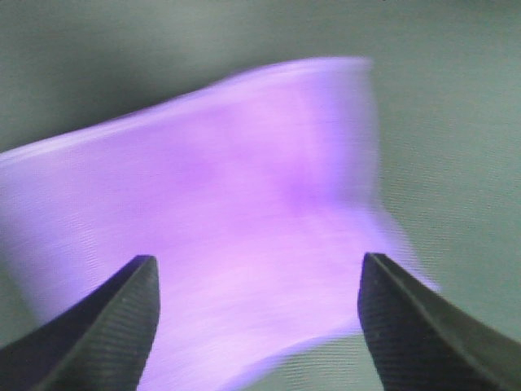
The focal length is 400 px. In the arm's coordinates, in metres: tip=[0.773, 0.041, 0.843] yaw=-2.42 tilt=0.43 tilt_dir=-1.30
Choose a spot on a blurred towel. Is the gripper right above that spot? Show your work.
Blurred towel: at (212, 203)
Where the gripper would land: (218, 238)
Offset right in the image ≈ -0.004 m
Offset up in the image ≈ 0.020 m
Image right, in the arm's axes = (cos(yaw), sin(yaw)) = (cos(-2.42), sin(-2.42)) = (-0.751, -0.661)
Image up, in the arm's axes = (-sin(yaw), cos(yaw)) = (0.661, -0.751)
Move = offset right * image right + offset up * image up = -0.004 * (-0.751, -0.661) + 0.020 * (0.661, -0.751) = (0.016, -0.012) m
Target = tip + move = (0.773, 0.041) + (0.016, -0.012) = (0.789, 0.029) m
Distance to move = sqrt(0.016^2 + (-0.012)^2) = 0.02000 m
Lined up (within 0.02 m)? 0.02000 >= 0.02, so no
